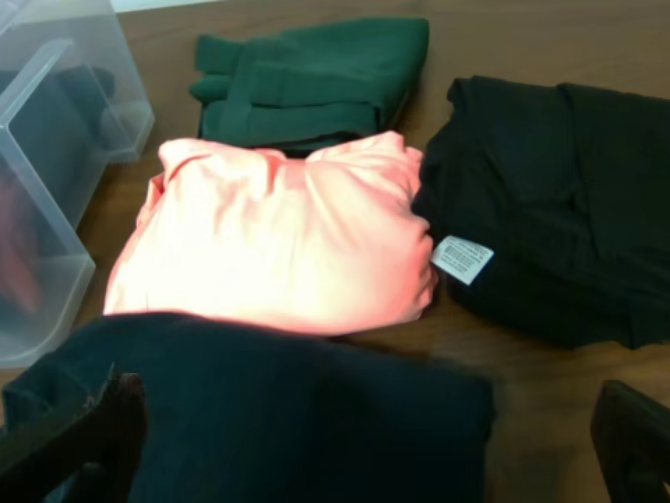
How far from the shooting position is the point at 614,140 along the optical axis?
23.8 centimetres

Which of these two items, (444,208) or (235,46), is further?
(235,46)

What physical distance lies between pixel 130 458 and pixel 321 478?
0.092 metres

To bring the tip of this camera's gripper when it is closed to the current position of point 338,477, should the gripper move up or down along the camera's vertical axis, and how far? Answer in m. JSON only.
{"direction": "down", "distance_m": 0.049}

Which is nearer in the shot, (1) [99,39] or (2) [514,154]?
(2) [514,154]

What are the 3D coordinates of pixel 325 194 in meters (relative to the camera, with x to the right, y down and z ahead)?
(-0.005, -0.031, 0.253)

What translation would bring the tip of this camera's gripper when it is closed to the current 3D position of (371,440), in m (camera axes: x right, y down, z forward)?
(0.007, 0.039, 0.079)

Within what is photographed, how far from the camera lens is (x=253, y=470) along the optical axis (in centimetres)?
16.7

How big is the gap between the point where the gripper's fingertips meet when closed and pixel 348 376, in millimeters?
96

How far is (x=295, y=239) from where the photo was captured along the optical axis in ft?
0.788

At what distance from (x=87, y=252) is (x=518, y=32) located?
41.3cm

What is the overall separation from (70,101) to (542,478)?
35.0 centimetres

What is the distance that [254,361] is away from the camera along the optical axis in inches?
7.60

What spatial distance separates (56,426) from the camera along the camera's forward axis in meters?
0.074

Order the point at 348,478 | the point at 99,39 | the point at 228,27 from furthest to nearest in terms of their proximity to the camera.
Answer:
1. the point at 228,27
2. the point at 99,39
3. the point at 348,478

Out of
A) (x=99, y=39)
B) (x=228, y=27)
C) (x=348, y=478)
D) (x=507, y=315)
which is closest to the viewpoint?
(x=348, y=478)

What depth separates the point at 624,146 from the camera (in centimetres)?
23.5

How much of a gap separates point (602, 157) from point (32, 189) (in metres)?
0.300

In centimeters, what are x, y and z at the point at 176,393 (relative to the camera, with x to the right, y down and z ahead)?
(-6.3, 5.7, 18.6)

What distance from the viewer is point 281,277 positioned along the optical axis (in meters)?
0.232

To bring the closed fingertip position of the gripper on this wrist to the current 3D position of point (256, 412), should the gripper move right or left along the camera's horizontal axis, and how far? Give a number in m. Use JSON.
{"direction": "left", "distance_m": 0.037}

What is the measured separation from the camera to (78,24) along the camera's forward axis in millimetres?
305

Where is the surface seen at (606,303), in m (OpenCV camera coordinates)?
(0.127, 0.025, 0.202)

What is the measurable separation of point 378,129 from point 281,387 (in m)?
0.190

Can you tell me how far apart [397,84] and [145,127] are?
214 millimetres

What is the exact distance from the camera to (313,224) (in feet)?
0.797
